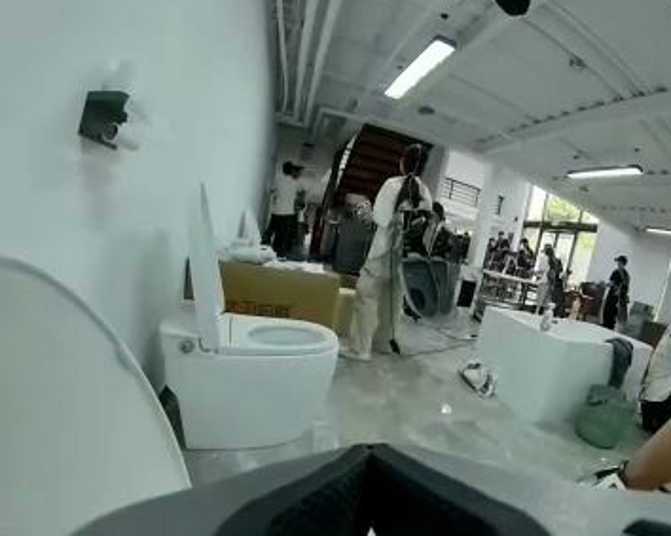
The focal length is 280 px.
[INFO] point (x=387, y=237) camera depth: 7.0 feet
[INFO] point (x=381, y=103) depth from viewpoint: 12.6 feet
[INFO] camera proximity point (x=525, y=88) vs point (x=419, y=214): point (x=419, y=214)
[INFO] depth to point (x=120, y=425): 0.8 feet
